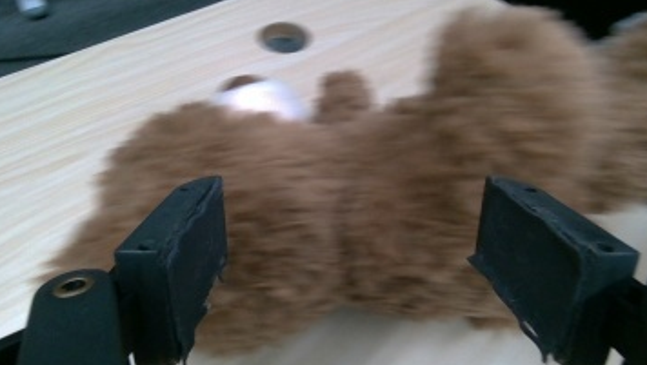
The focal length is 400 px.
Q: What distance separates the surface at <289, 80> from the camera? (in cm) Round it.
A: Depth: 35cm.
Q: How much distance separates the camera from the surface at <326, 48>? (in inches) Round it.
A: Looks like 15in.
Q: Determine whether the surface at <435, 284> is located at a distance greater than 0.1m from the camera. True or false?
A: true
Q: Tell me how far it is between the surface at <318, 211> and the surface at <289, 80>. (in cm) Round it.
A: 22cm
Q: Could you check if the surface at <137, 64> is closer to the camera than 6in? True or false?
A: false
